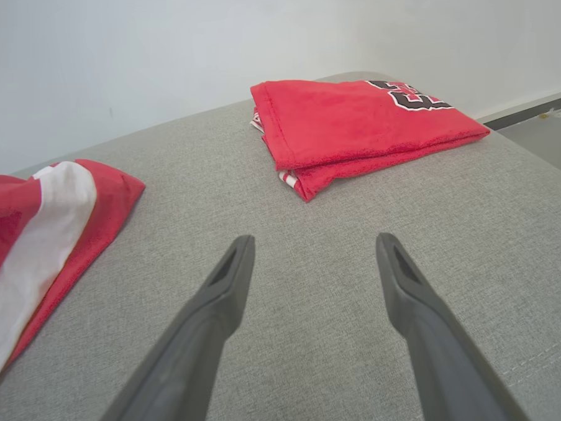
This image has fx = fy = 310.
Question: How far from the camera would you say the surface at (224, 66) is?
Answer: About 0.639 m.

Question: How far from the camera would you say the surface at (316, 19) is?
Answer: About 0.625 m.

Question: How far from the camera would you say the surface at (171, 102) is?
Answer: About 0.656 m.

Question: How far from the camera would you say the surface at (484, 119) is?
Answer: About 0.816 m.

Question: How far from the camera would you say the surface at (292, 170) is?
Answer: About 0.270 m.

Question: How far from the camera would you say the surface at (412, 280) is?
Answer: About 0.083 m.

